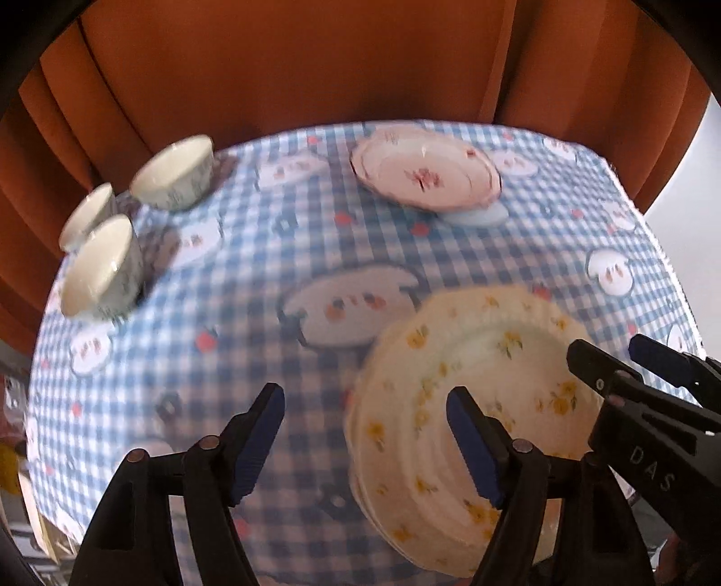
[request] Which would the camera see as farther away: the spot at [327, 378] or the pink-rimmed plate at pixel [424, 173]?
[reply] the pink-rimmed plate at pixel [424, 173]
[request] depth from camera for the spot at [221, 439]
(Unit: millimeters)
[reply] 72 millimeters
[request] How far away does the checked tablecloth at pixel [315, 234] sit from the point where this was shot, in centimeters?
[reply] 27.2 centimeters
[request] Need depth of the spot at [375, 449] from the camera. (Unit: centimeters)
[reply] 14.5 centimeters
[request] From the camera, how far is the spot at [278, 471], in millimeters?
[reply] 175 millimeters
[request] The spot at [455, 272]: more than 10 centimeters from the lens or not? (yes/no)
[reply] yes
